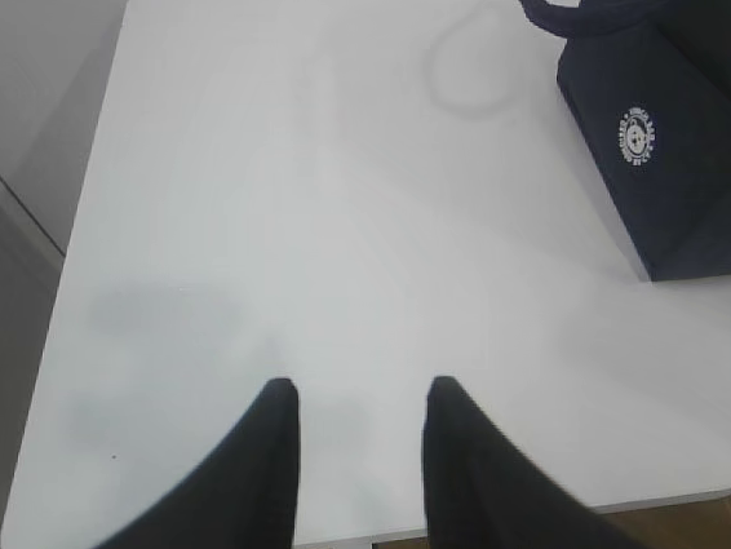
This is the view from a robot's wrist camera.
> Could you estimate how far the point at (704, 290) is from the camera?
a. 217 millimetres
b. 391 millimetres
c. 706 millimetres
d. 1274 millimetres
b
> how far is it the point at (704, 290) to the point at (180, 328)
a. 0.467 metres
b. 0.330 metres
b
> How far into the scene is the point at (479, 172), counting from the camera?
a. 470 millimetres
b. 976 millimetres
a
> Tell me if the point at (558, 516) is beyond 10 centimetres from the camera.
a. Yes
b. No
b
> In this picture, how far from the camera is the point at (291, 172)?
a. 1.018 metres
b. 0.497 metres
b
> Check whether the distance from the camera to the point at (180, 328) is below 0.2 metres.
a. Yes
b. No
b
